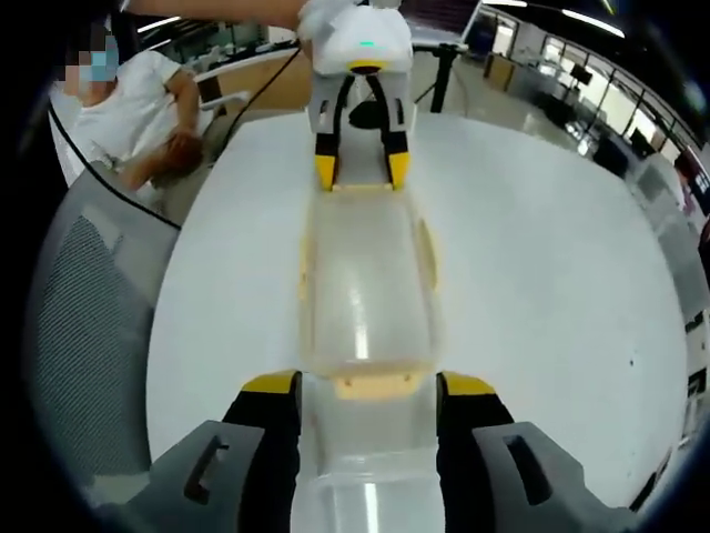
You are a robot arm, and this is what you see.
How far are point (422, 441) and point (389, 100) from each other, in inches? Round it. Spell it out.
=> Eleven inches
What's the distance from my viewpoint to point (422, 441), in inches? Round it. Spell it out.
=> Five inches
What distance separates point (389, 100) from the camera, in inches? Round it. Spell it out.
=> Seven inches
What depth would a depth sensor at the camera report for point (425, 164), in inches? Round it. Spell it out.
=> Eleven inches
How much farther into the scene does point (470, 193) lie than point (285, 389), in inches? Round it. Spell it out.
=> Seven inches
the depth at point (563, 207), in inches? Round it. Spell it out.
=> Ten inches
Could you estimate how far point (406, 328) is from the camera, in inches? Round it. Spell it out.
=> Seven inches
